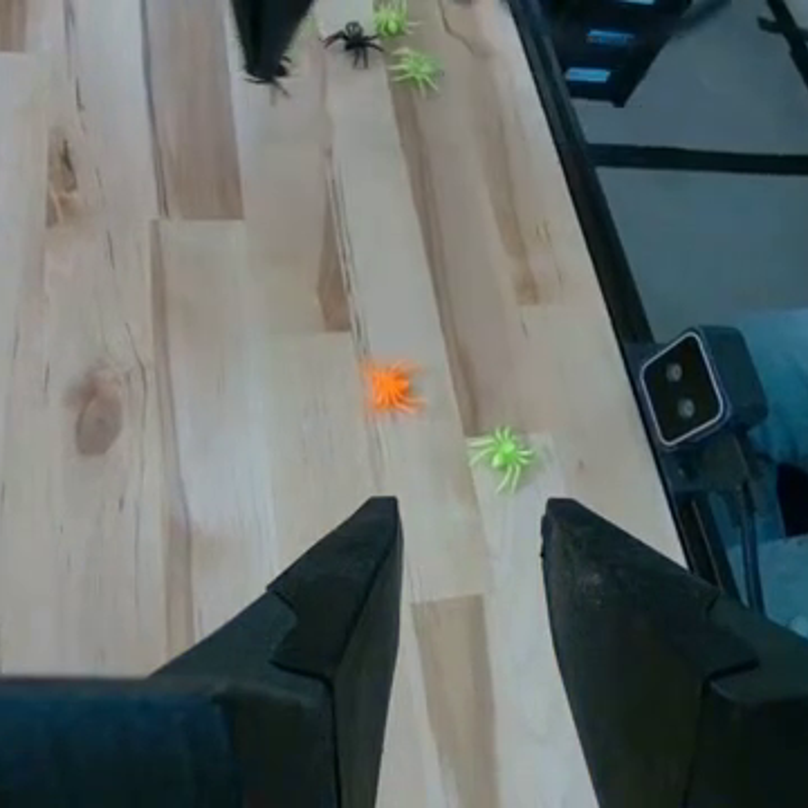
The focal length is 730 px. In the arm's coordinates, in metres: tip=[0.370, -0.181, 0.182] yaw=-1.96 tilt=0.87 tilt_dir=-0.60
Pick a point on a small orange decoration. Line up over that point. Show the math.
Small orange decoration: pixel (391, 378)
Spot straight below the gripper: (322, 693)
Error right in the picture ≈ 0.024 m
Error up in the picture ≈ 0.136 m
Picture right, in the arm's axes = (cos(yaw), sin(yaw)) = (cos(-1.96), sin(-1.96)) = (-0.379, -0.925)
Picture up, in the arm's axes = (-sin(yaw), cos(yaw)) = (0.925, -0.379)
Move = error right * picture right + error up * picture up = 0.024 * (-0.379, -0.925) + 0.136 * (0.925, -0.379) = (0.117, -0.074) m
Target = tip + move = (0.370, -0.181) + (0.117, -0.074) = (0.487, -0.255) m
Length of the move = sqrt(0.117^2 + (-0.074)^2) = 0.138 m
Lined up before moving (within 0.02 m)? 0.138 >= 0.02, so no
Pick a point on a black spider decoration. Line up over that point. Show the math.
Black spider decoration: pixel (355, 41)
Spot straight below the gripper: (322, 693)
Error right in the picture ≈ -0.004 m
Error up in the picture ≈ 0.349 m
Picture right, in the arm's axes = (cos(yaw), sin(yaw)) = (cos(-1.96), sin(-1.96)) = (-0.379, -0.925)
Picture up, in the arm's axes = (-sin(yaw), cos(yaw)) = (0.925, -0.379)
Move = error right * picture right + error up * picture up = -0.004 * (-0.379, -0.925) + 0.349 * (0.925, -0.379) = (0.324, -0.129) m
Target = tip + move = (0.370, -0.181) + (0.324, -0.129) = (0.694, -0.310) m
Length of the move = sqrt(0.324^2 + (-0.129)^2) = 0.349 m
Lined up before moving (within 0.02 m)? 0.349 >= 0.02, so no
